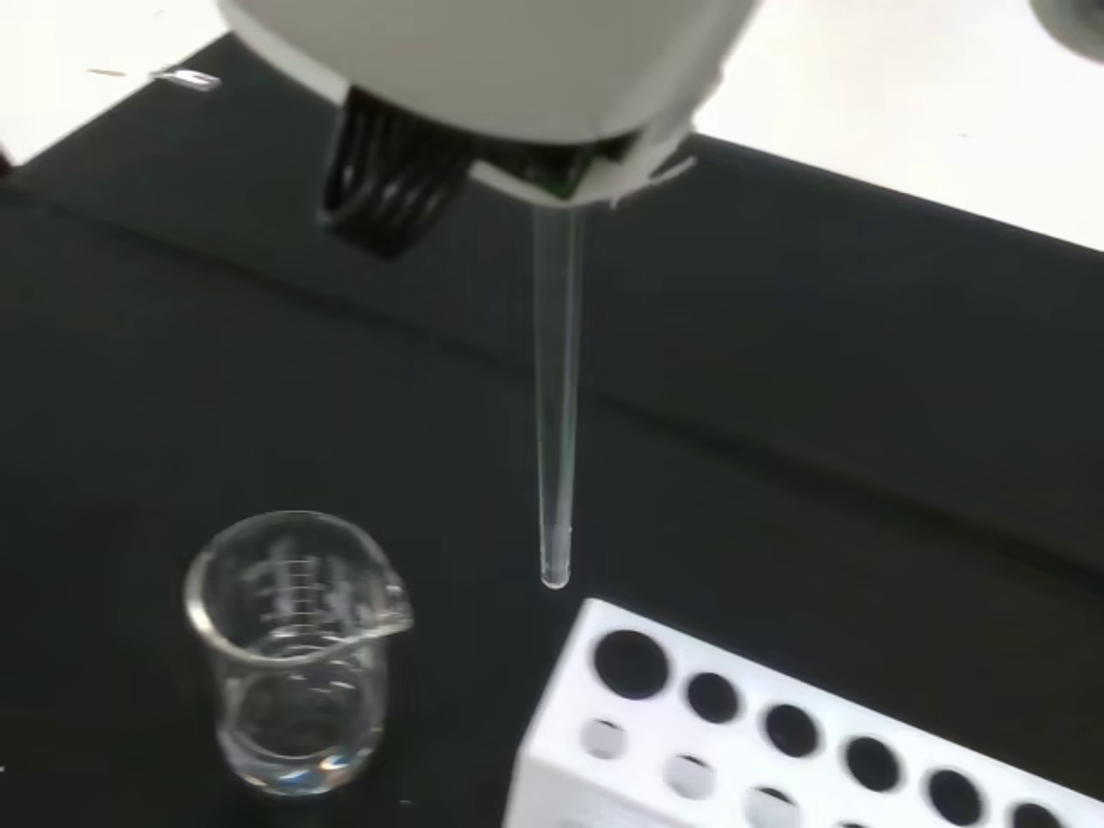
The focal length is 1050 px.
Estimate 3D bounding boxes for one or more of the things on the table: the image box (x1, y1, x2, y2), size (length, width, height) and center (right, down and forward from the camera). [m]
glass beaker: [185, 512, 412, 795]; [0.068, 0.067, 0.099]; [-0.098, 0.094, 0.407] m

